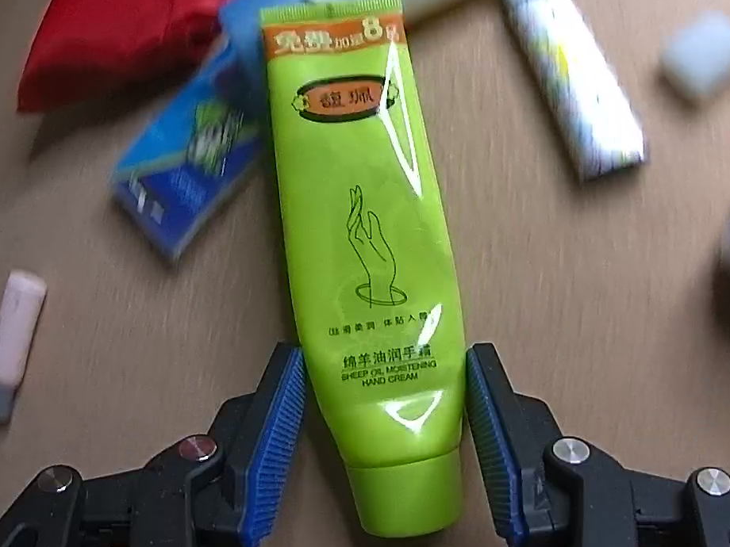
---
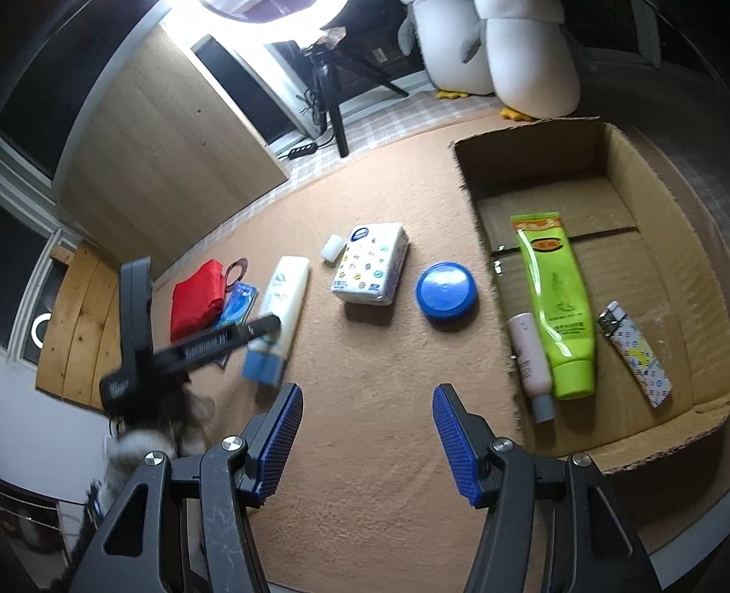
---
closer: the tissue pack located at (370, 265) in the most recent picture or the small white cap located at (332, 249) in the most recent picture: the tissue pack
